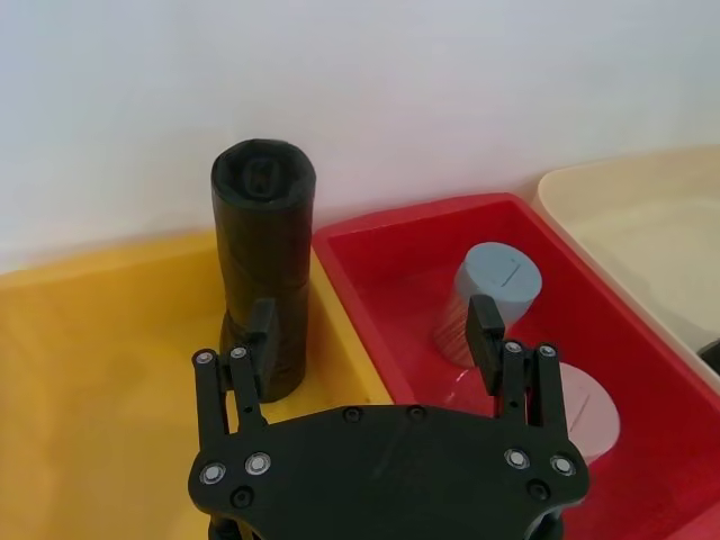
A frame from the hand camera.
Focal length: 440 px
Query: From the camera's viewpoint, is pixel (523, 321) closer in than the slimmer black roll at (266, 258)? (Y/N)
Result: N.
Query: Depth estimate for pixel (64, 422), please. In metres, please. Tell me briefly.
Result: Relative to the camera, pixel (64, 422) sits at a depth of 0.252 metres.
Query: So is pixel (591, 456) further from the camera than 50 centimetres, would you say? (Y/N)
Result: N.
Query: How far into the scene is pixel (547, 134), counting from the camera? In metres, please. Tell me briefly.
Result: The depth of pixel (547, 134) is 0.363 metres.
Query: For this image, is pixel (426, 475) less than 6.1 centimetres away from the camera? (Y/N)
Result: N.
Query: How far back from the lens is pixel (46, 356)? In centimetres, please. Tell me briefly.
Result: The camera is separated from pixel (46, 356) by 26.7 centimetres.
